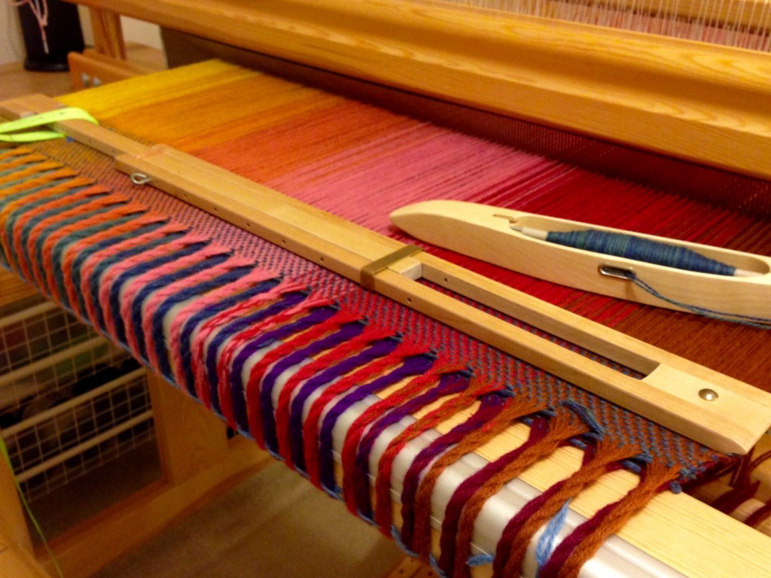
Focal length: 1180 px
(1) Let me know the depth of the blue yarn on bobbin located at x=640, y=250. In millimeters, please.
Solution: approx. 617 mm
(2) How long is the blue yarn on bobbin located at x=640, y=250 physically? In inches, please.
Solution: approx. 3.9 in
